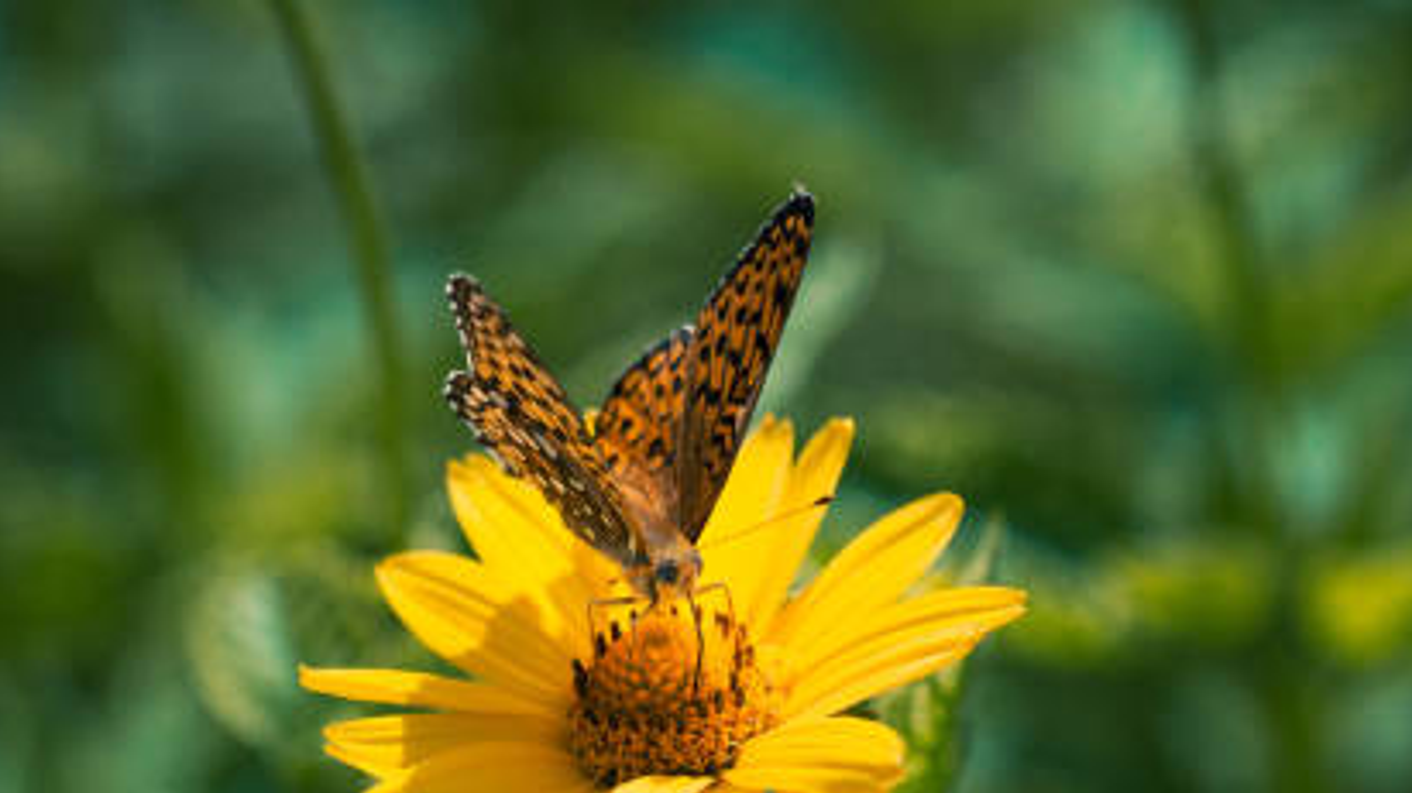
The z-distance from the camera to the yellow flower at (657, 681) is 30.0cm.
